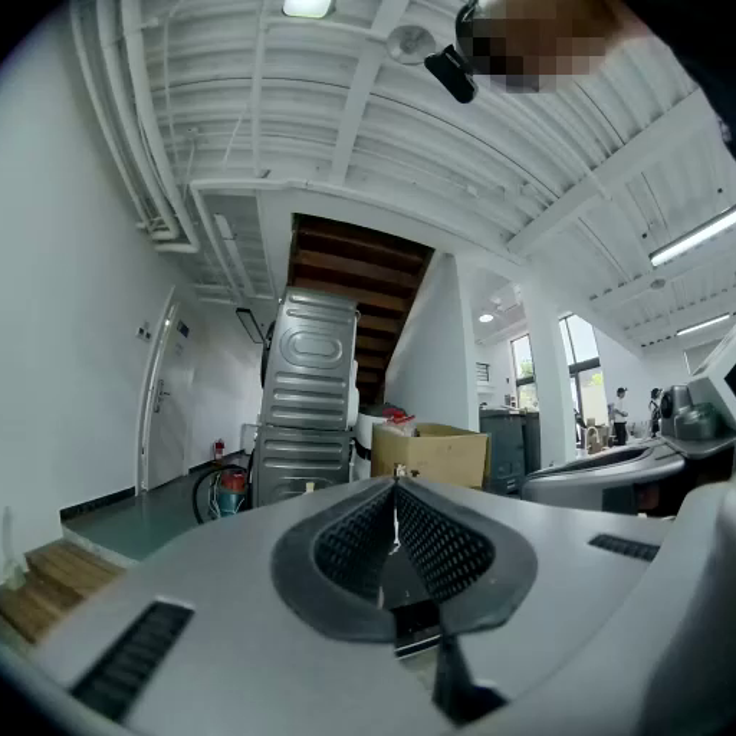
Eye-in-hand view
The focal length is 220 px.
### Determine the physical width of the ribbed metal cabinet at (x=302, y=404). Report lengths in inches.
18.3

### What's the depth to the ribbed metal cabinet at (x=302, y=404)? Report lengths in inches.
43.7

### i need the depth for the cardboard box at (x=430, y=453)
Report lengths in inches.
40.4

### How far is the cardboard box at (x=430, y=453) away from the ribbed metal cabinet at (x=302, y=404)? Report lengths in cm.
71.5

